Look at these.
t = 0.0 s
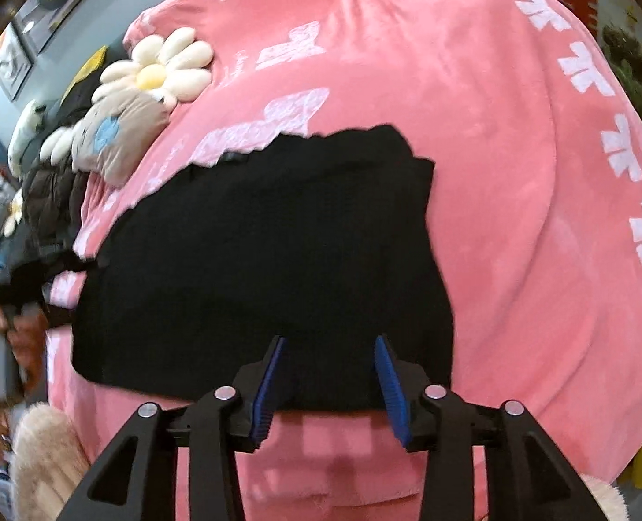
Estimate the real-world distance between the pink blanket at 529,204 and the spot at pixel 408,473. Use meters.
0.258 meters
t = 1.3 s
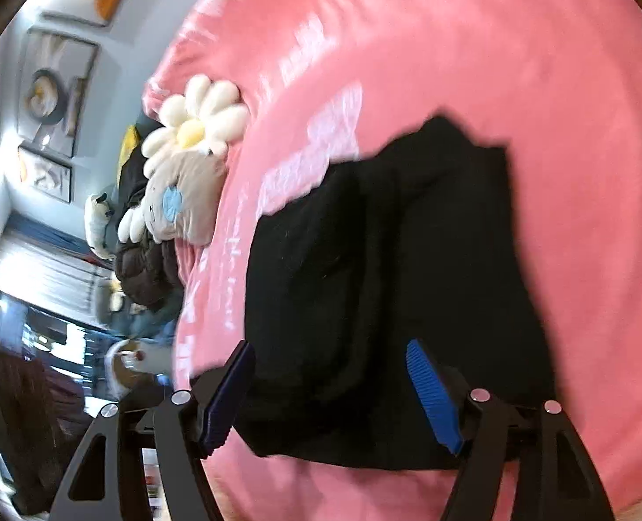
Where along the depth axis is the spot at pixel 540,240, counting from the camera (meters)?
0.129 meters
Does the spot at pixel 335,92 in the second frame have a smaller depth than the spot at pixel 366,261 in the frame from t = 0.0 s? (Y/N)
N
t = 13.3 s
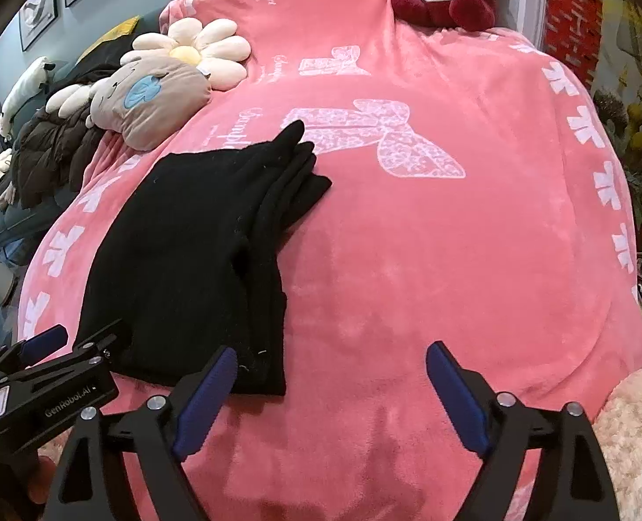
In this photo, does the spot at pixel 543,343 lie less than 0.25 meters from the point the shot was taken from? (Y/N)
Y
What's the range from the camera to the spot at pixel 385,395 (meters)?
0.149 meters
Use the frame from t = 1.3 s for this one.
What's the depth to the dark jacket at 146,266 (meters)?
0.961 meters
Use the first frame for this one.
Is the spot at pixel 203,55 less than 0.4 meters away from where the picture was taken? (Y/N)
N
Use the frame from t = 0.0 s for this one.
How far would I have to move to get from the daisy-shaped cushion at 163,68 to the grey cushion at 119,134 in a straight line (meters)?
0.470 meters
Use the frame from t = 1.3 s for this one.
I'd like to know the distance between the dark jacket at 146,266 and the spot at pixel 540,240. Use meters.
1.205 meters
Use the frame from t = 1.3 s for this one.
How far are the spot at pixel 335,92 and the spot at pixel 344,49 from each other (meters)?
0.205 meters
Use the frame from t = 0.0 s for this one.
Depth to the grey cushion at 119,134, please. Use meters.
0.510 meters
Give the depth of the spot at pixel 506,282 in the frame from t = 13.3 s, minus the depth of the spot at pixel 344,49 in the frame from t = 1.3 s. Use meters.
-0.261 meters
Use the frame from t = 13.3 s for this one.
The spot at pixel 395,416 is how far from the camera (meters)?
0.142 meters
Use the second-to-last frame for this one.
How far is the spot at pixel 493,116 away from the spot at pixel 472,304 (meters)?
0.167 meters
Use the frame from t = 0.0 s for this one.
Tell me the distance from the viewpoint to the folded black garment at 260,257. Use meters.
0.209 meters
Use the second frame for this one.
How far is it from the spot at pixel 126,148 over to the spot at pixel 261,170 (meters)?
1.185 meters
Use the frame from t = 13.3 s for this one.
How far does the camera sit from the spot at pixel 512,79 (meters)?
0.417 meters
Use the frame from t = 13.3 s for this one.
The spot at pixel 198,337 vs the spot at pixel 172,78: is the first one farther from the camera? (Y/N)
N
